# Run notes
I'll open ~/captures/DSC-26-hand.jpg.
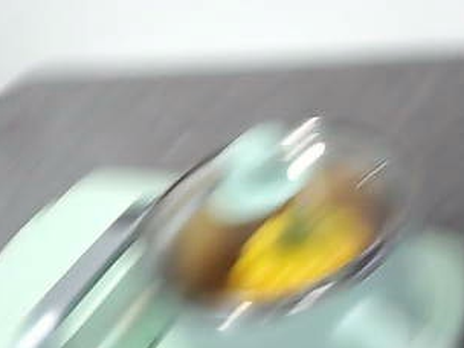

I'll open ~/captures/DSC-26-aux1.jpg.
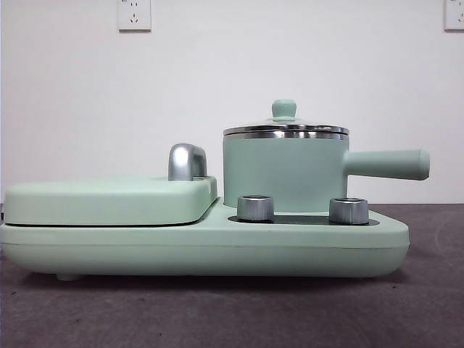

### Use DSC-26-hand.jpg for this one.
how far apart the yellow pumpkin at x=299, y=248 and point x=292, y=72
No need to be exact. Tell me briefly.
0.47 meters

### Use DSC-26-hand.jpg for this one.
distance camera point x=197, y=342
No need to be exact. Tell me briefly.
It's about 0.37 meters away.

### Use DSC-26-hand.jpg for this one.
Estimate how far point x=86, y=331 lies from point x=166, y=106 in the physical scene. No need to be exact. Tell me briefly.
Around 0.50 meters.

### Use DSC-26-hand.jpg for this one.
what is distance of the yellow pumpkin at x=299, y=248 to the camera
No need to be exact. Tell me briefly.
Depth: 0.42 meters.

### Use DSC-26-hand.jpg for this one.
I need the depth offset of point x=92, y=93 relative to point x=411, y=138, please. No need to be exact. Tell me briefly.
It's 0.32 meters farther away.

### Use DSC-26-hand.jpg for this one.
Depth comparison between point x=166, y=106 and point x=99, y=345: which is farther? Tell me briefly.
Point x=166, y=106 is further away.

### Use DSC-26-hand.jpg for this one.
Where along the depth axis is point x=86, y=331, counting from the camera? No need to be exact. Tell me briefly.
It's about 0.42 meters away.

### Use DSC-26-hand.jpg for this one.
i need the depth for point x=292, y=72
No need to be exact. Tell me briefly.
About 0.86 meters from the camera.

